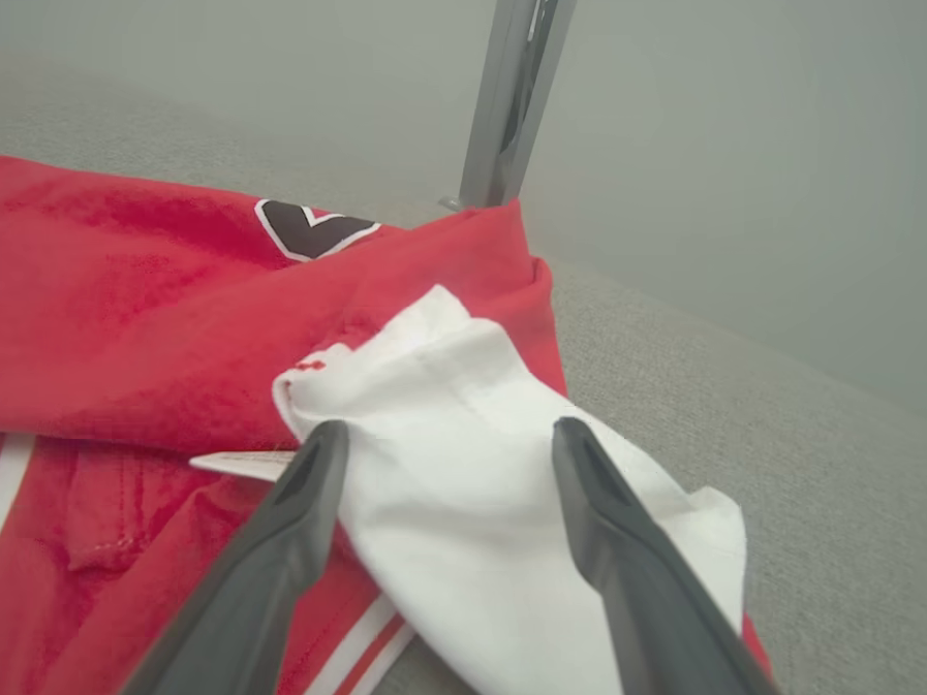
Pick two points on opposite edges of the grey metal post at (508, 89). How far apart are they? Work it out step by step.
Actual span ≈ 7.3 cm
Endpoints: (480, 82), (546, 100)
Span in the image = sqrt((546 - 480)^2 + (100 - 82)^2) = 68 px
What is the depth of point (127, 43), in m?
0.734
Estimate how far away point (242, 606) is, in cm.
6.4
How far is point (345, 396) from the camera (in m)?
0.112
